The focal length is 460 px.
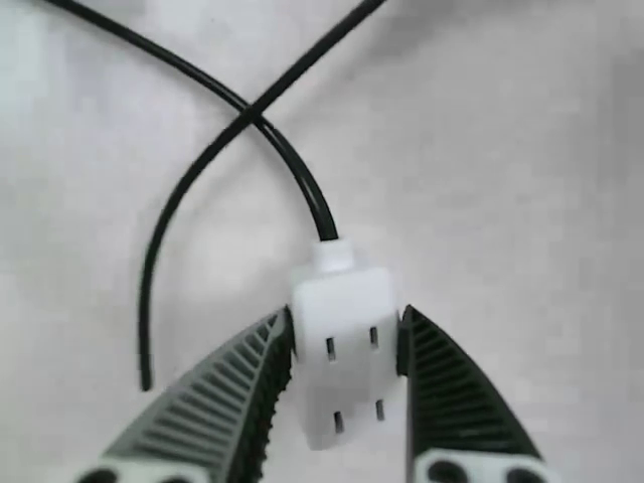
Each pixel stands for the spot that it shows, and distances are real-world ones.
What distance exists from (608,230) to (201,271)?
0.375 feet

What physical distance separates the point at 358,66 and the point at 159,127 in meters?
0.05

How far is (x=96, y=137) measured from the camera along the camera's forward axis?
117mm

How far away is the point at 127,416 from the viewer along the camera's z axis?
0.15 metres

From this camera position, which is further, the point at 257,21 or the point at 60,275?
the point at 60,275

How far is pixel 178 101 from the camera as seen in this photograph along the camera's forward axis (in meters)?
0.11

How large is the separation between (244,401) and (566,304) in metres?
0.10

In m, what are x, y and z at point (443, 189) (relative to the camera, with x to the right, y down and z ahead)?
(0.036, -0.012, 0.123)

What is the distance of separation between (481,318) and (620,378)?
52mm

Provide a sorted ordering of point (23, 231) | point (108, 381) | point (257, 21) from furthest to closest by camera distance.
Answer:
point (108, 381) → point (23, 231) → point (257, 21)

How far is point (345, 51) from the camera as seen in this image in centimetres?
11.1

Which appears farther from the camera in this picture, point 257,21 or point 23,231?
point 23,231

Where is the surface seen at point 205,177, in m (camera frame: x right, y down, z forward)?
(-0.028, -0.015, 0.121)

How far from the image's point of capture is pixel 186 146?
0.12 m

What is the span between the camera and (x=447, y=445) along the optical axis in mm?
83

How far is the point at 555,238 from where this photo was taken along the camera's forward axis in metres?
0.13

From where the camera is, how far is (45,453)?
0.523 feet
